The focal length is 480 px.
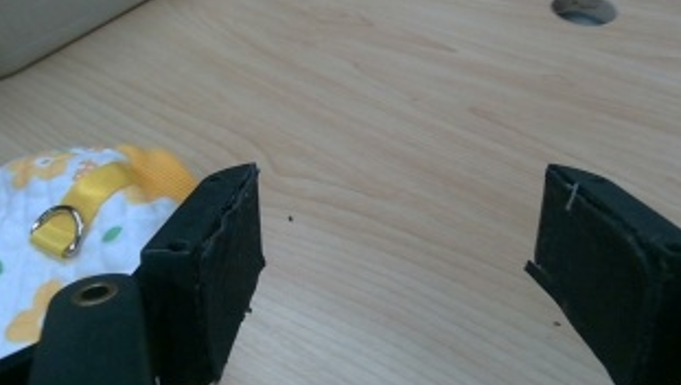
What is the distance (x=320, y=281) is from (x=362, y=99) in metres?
0.132

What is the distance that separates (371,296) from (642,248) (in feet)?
0.515

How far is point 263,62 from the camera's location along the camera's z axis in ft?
1.126

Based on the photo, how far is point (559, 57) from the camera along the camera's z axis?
321 millimetres

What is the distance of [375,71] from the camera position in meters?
0.326

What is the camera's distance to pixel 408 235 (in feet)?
0.788

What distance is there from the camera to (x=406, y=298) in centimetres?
21.9

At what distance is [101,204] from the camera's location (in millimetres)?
193

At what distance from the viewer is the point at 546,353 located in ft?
0.651

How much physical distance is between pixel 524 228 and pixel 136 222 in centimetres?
17.9

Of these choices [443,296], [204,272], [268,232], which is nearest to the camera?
[204,272]

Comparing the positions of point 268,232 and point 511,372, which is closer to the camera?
point 511,372

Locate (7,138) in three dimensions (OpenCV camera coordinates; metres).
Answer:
(-0.214, -0.035, 0.311)

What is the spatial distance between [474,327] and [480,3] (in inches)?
10.79

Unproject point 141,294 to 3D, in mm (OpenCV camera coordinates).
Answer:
(-28, 14, 68)

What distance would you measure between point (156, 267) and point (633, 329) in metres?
0.073

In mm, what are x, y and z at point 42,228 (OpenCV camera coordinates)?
(-119, 14, 194)

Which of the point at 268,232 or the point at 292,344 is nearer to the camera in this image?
the point at 292,344

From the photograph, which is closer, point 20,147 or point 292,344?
point 292,344

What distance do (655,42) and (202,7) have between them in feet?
1.164

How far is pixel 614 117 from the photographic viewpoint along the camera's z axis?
281 mm

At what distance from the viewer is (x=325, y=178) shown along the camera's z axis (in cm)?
26.8

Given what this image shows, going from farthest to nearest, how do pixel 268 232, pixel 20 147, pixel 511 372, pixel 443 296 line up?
pixel 20 147 > pixel 268 232 > pixel 443 296 > pixel 511 372
